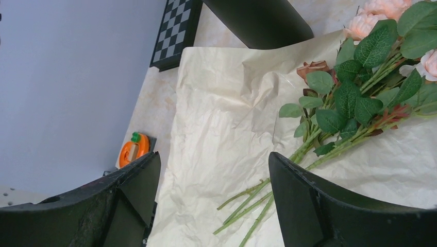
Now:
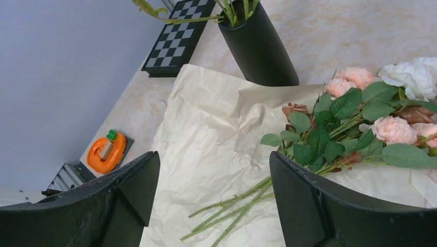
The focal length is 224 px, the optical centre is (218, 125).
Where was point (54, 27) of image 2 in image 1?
[60, 45]
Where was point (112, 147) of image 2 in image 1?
[137, 149]
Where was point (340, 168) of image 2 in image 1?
[381, 129]
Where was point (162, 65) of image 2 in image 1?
[167, 56]
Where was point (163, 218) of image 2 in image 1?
[194, 213]
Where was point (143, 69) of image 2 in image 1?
[151, 65]
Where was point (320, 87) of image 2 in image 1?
[341, 34]
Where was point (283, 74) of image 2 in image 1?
[289, 30]
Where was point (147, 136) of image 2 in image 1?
[166, 132]
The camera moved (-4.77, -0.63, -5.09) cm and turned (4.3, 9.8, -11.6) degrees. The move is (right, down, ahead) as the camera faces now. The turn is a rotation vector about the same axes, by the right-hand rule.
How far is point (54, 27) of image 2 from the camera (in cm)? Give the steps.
In image 1: (60, 45)
Lens distortion: small
With the camera's turn undone = (60, 45) rotated by (-4.3, -9.8, 11.6) degrees = (22, 16)
Disparity in x = 22 - 54 = -32 px
Pixels from centre = 22 - 218 = -196 px
Depth = (focal length * move right - pixels from centre * move ahead) / disparity = (224 * (-4.77) - (-196) * (-5.09)) / (-32) = (-1068.48 - 997.64) / (-32) = -2066.12 / (-32) = 64.6 cm
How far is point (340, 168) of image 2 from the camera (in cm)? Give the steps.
In image 1: (381, 129)
Lens distortion: small
With the camera's turn undone = (381, 129) rotated by (-4.3, -9.8, 11.6) degrees = (325, 171)
Disparity in x = 325 - 340 = -15 px
Pixels from centre = 325 - 218 = 107 px
Depth = (focal length * move right - pixels from centre * move ahead) / disparity = (224 * (-4.77) - 107 * (-5.09)) / (-15) = (-1068.48 - (-544.63)) / (-15) = -523.85 / (-15) = 34.9 cm
